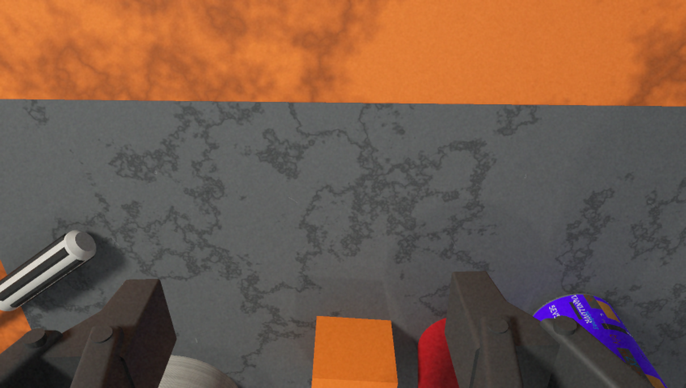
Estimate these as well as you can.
Taking 50 cm as the threshold, is the screwdriver at pixel (46, 268) beyond it from the camera? No
which is nearer, the spot at pixel (391, 326) or the spot at pixel (256, 50) The spot at pixel (256, 50)
How much farther from the camera is the spot at pixel (404, 334) than the spot at pixel (355, 123)? Approx. 7.1 cm
How far is the cube at pixel (353, 353) from me, looking through this camera? Approx. 27.1 cm
how far away is the spot at pixel (148, 80) from the camera in this shot Approx. 22.1 cm
Tell me the distance between the camera and the spot at pixel (451, 204). Approx. 25.3 cm
I'd like to know the distance between the cube at pixel (353, 353) and the spot at pixel (256, 50). Approx. 17.2 cm
Where along the depth axis is the spot at pixel (577, 143), counting from the camera? Approx. 23.6 cm
